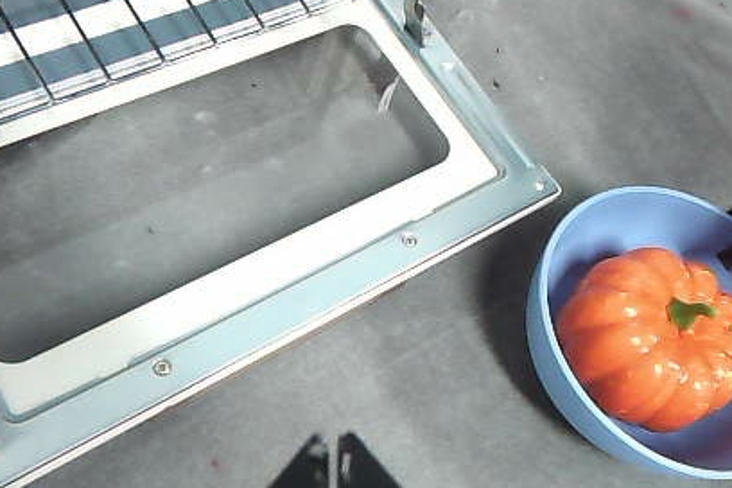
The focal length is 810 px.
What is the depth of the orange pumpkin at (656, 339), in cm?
34.5
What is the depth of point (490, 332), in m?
0.399
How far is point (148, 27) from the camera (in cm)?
37.5
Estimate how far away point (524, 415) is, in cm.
38.4
